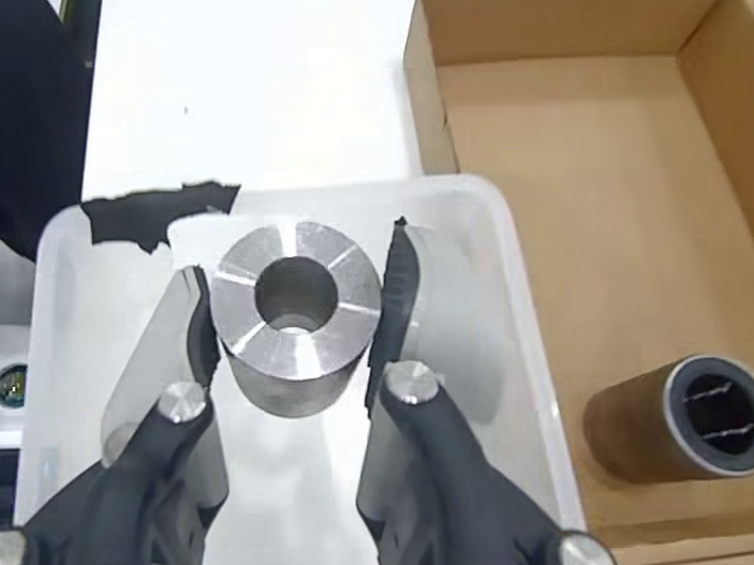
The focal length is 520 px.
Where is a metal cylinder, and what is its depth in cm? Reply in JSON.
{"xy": [295, 350], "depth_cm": 11.0}
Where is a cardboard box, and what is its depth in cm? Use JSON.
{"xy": [612, 174], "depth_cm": 32.6}
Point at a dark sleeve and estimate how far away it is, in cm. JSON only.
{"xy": [681, 424], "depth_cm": 20.1}
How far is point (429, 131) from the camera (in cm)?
30.7
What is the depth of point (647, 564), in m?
0.186
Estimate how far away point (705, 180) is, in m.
0.323
